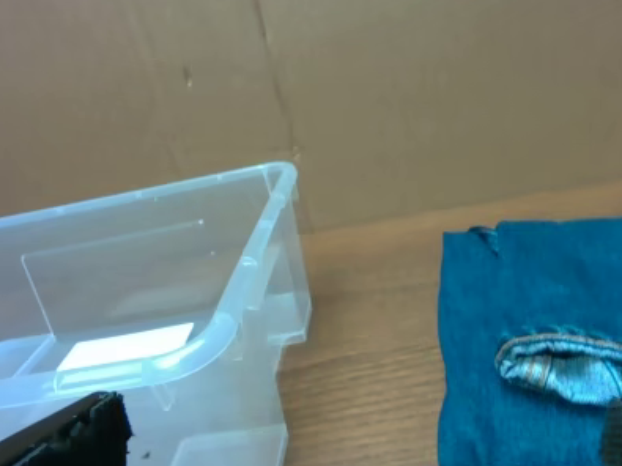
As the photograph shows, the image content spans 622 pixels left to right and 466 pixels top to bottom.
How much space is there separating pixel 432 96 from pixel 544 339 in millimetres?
373

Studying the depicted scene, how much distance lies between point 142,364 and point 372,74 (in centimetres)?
43.7

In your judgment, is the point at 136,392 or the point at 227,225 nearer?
the point at 136,392

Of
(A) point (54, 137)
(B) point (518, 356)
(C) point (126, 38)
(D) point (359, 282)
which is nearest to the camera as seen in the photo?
(B) point (518, 356)

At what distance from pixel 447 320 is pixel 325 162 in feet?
1.064

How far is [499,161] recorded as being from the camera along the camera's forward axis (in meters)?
0.583

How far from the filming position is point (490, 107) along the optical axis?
1.844 feet

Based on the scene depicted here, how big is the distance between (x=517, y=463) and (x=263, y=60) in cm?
48.1

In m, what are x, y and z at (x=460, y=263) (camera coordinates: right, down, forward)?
(0.115, 0.023, 0.381)

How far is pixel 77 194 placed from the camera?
0.675 meters

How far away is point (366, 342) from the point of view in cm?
41.6

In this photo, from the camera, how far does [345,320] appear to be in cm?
45.3

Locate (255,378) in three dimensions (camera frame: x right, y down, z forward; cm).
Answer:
(-3.0, 8.2, 29.0)

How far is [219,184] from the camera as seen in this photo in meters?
0.461

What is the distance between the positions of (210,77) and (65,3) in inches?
6.68

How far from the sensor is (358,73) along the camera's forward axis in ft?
1.868

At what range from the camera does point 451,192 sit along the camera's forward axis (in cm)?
60.6

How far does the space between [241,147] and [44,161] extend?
24.8 cm

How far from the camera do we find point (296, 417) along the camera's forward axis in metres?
0.359

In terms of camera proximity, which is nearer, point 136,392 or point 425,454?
point 136,392

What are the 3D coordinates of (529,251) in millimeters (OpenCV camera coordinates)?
(158, 13, 353)

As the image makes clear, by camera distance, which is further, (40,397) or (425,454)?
(425,454)

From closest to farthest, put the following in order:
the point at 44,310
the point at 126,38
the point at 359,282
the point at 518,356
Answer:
the point at 518,356
the point at 359,282
the point at 44,310
the point at 126,38
